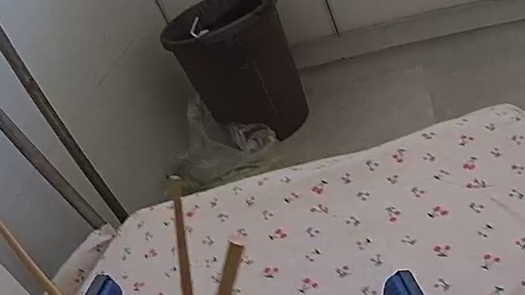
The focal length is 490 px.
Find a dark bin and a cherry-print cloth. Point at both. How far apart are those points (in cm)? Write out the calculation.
Dark bin: at (238, 63), depth: about 95.2 cm
Cherry-print cloth: at (514, 222), depth: about 36.8 cm
Gap across the image: about 34.5 cm
Depth gap = 95.2 - 36.8 = 58.4 cm
Total distance = sqrt(gap across the image^2 + depth gap^2) = sqrt(34.5^2 + 58.4^2) = 67.8 cm
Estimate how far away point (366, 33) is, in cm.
116.6
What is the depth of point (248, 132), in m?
1.005
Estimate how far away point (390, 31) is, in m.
1.150
